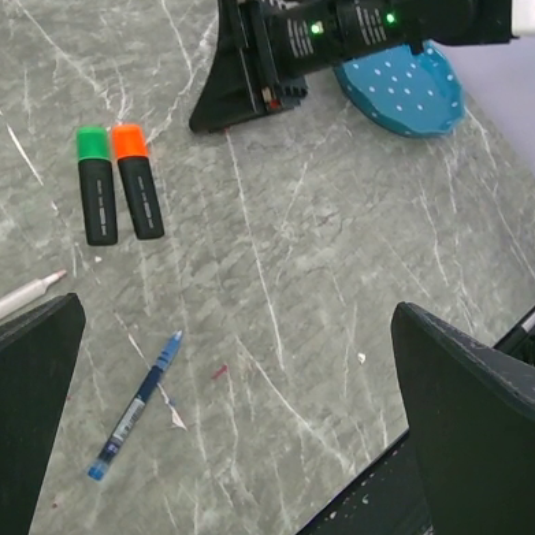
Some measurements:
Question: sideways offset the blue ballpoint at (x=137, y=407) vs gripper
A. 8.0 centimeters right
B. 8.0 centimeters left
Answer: B.

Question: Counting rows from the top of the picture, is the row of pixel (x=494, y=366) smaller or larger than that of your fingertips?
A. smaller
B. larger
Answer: B.

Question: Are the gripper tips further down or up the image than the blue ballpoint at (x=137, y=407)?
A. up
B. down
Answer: A.

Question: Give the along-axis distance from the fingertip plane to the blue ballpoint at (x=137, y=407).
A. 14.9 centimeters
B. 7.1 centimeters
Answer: B.

